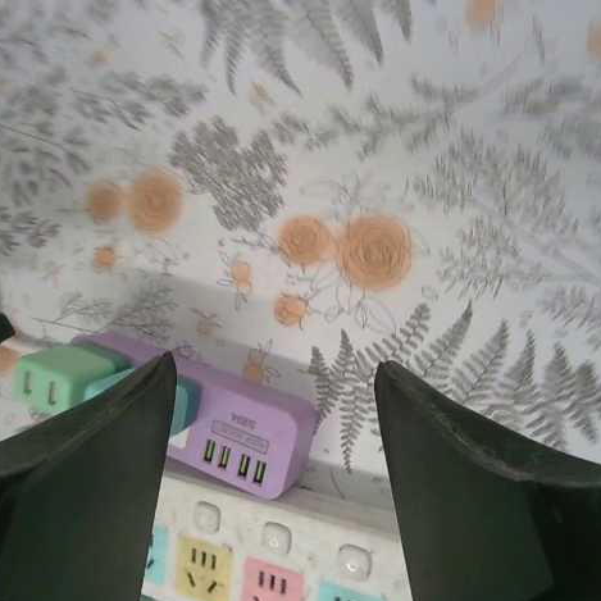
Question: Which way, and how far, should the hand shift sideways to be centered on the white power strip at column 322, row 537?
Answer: Right: 2.3 cm.

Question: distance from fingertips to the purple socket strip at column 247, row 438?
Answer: 12.8 cm.

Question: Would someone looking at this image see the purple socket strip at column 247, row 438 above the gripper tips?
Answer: No.

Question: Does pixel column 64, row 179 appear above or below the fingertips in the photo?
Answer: Above.

